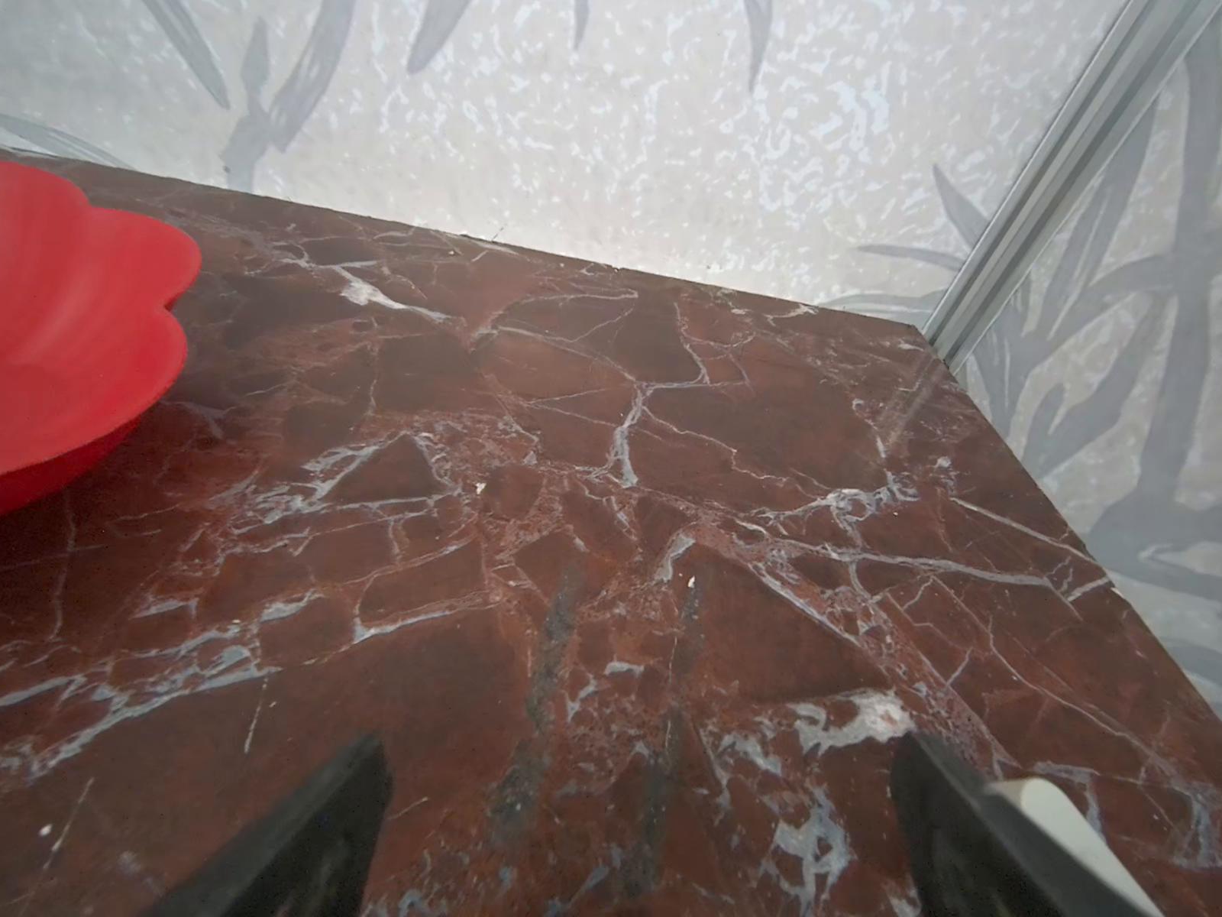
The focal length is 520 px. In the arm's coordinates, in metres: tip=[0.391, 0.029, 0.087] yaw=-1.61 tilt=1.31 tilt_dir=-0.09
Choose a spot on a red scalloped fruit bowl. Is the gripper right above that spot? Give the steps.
Red scalloped fruit bowl: at (55, 281)
Going straight down, the gripper lands at: (573, 873)
Offset right in the picture ≈ -0.250 m
Offset up in the picture ≈ 0.187 m
Picture right, in the arm's axes = (cos(yaw), sin(yaw)) = (cos(-1.61), sin(-1.61)) = (-0.039, -0.999)
Picture up, in the arm's axes = (-sin(yaw), cos(yaw)) = (0.999, -0.039)
Move = offset right × picture right + offset up × picture up = -0.250 × (-0.039, -0.999) + 0.187 × (0.999, -0.039) = (0.197, 0.242) m
Goal = tip + move = (0.391, 0.029) + (0.197, 0.242) = (0.588, 0.271) m
Length of the move = √(0.197² + 0.242²) = 0.312 m
Lined up (within 0.02 m)? 0.312 ≥ 0.02, so no
